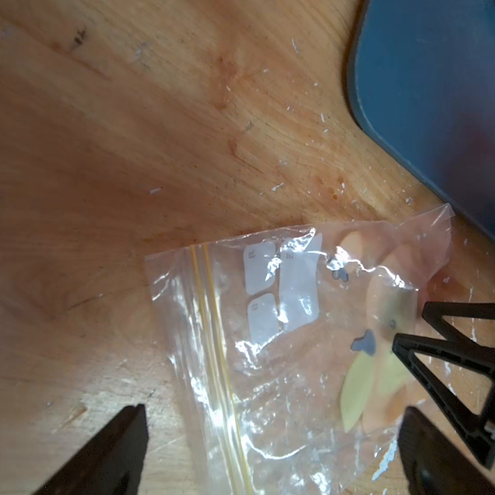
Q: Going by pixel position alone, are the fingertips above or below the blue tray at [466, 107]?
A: In the picture, the fingertips are below the blue tray at [466, 107].
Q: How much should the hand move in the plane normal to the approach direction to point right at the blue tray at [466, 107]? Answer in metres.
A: Shift 0.166 metres to the right and 0.078 metres up.
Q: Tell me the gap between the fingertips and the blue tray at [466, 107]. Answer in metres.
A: 0.285 metres, roughly.
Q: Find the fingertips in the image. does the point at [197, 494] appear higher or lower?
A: The point at [197, 494] is lower in the image.
